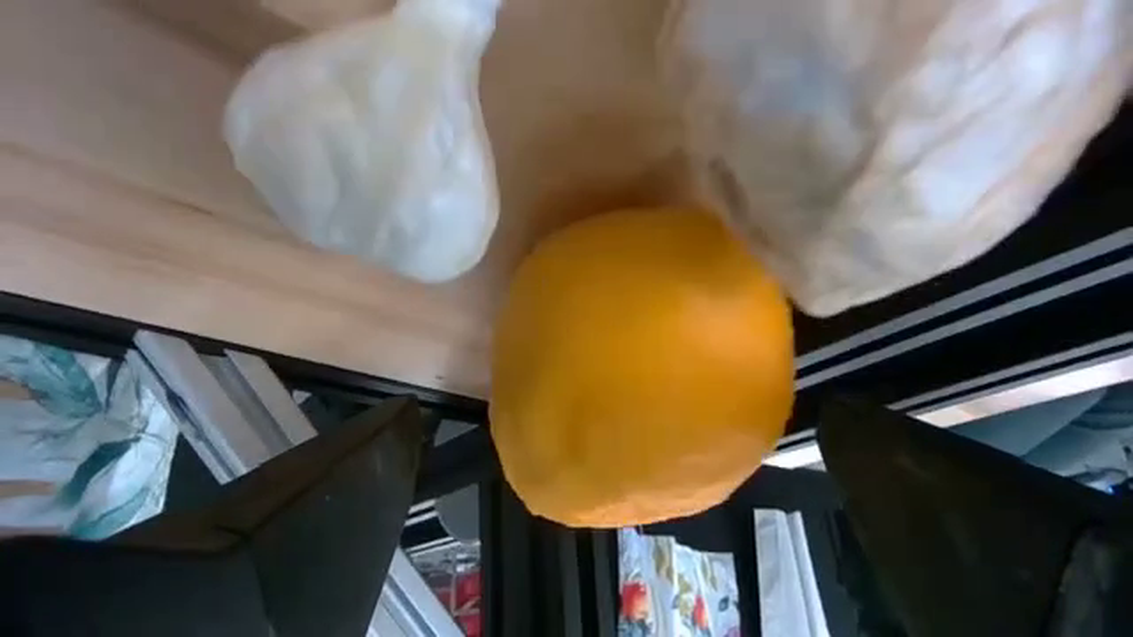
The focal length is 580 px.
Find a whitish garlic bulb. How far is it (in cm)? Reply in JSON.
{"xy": [356, 135], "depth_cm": 6.1}
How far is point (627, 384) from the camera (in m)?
0.086
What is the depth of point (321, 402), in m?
0.161
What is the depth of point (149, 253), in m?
0.106
